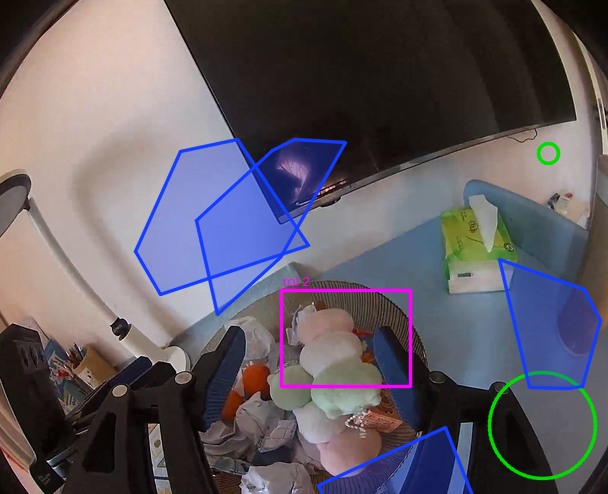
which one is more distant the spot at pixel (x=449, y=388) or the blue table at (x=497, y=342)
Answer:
blue table at (x=497, y=342)
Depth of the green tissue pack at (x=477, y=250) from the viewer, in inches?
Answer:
9.1
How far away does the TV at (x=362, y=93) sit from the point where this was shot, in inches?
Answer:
8.5
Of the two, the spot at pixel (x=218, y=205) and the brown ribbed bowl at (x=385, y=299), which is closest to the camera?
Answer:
brown ribbed bowl at (x=385, y=299)
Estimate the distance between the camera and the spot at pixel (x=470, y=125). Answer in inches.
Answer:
9.6
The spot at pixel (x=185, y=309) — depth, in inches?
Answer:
15.9
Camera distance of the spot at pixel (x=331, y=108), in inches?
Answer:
8.6
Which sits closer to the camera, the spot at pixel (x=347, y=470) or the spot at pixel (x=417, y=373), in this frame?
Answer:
spot at pixel (x=417, y=373)
